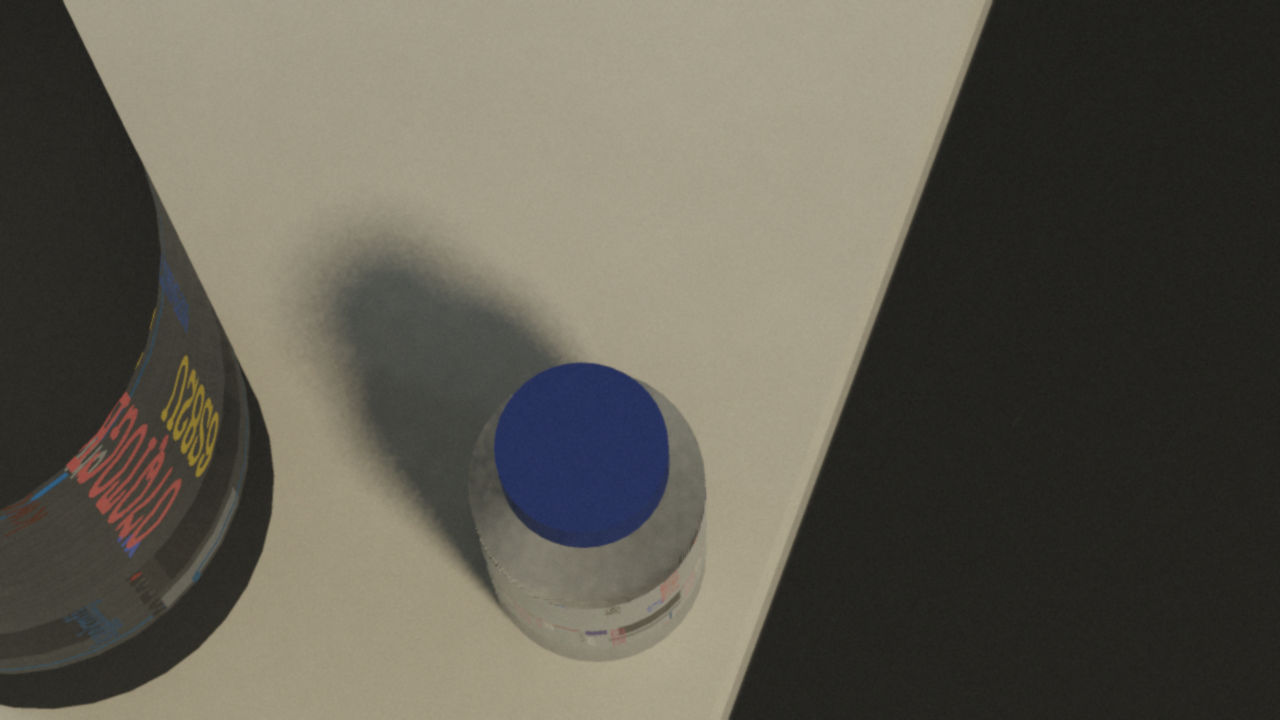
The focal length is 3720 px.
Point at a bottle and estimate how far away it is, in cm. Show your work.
Position in the image: (591, 512)
Edges: (480, 542), (704, 481)
Size in the image = sqrt((704 - 480)**2 + (542 - 481)**2) = 232 px
Physical size ~ 4.1 cm
Distance from the camera = focal length * physical size / size in the image = 3720 * 4.1 / 232 = 65.7 cm
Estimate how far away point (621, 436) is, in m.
0.638
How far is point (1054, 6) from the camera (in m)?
1.602
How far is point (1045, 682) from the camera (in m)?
1.528
